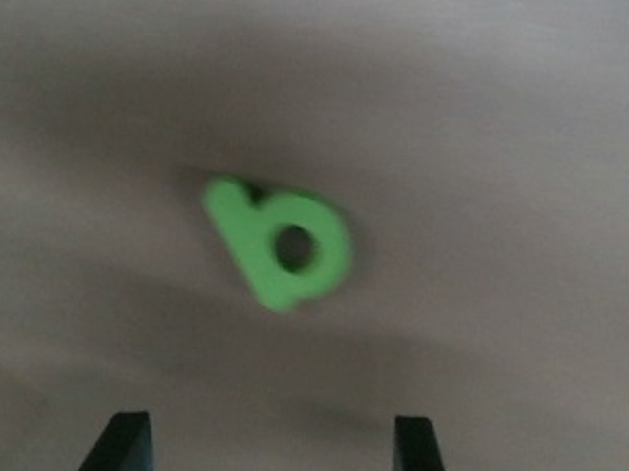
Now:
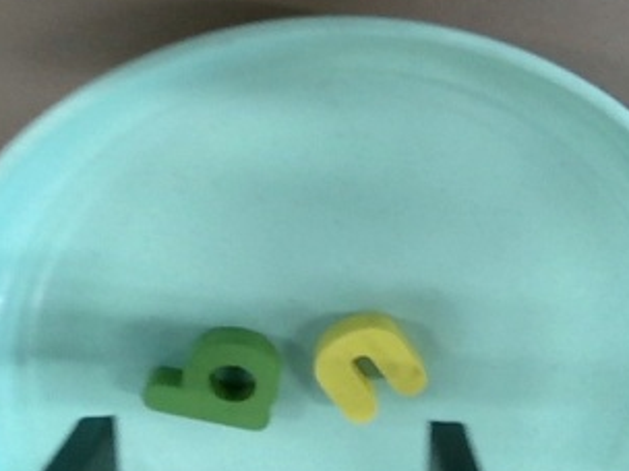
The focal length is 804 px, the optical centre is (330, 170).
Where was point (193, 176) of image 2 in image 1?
out of view
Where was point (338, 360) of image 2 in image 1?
out of view
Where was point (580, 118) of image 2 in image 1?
out of view
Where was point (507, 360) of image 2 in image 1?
out of view
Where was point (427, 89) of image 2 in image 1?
out of view
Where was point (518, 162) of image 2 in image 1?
out of view
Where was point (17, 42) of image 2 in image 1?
out of view
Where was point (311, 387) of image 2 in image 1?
out of view
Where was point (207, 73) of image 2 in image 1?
out of view
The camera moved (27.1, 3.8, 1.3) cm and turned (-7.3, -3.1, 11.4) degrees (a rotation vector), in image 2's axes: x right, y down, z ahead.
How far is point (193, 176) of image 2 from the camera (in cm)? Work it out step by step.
Same point in image 1: out of view, so can't triangulate
Depth by eye ~ 18.0 cm
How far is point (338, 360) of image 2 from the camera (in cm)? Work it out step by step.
Same point in image 1: out of view, so can't triangulate
Depth by eye ~ 19.3 cm
